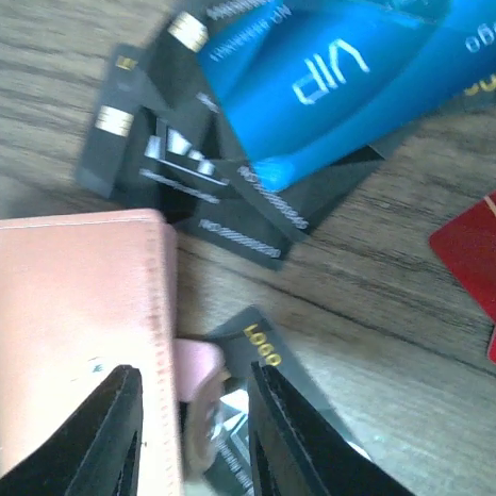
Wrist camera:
(1) Based on this camera view, which vertical direction (down or up) decreases the gripper's distance from the red VIP card at (x=477, y=245)?
Solution: up
(2) Getting the tan card holder at (x=79, y=291) to the red VIP card at (x=477, y=245) means moving it which way on screen, right or left?
Solution: right
(3) moving the gripper 0.02 metres forward: do the fingertips end up short of the red VIP card at (x=477, y=245)? Reply YES or NO.
Solution: YES
